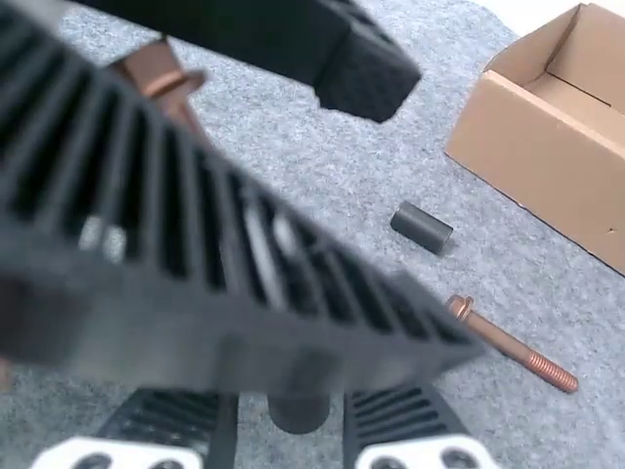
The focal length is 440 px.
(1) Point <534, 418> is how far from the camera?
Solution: About 8.6 inches.
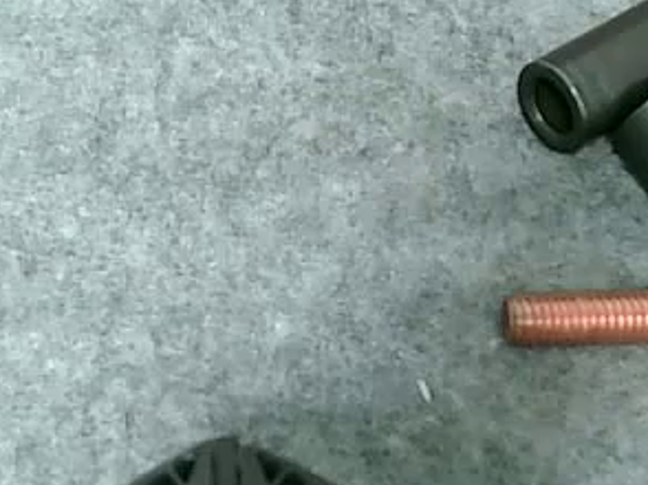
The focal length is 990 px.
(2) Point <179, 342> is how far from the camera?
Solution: About 6.6 inches.
